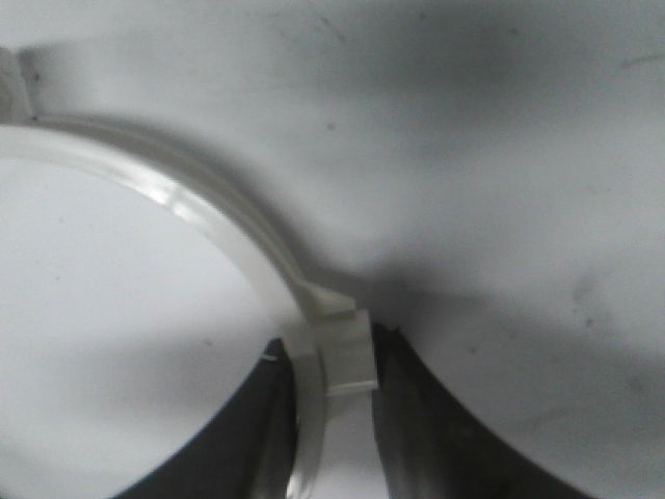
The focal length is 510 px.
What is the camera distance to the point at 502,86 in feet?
0.36

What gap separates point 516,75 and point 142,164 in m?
0.08

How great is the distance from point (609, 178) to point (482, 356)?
5.0cm

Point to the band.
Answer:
(209, 213)

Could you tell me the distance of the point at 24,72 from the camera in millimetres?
116

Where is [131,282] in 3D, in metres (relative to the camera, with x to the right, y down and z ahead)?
(-0.049, 0.011, 0.128)

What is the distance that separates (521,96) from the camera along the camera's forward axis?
4.37 inches

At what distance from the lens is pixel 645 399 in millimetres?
126

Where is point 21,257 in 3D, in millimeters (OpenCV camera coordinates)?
(-77, 5, 129)

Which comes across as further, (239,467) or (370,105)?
(370,105)

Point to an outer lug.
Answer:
[343, 348]

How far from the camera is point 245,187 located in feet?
0.39

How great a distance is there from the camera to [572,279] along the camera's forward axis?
0.12m

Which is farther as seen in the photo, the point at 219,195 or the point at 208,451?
the point at 219,195

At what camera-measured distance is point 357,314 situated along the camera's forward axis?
0.373ft

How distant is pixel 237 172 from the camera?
11.9 centimetres

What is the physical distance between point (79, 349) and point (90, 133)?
0.194ft

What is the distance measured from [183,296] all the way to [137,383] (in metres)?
0.03

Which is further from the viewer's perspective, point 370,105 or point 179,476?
point 370,105
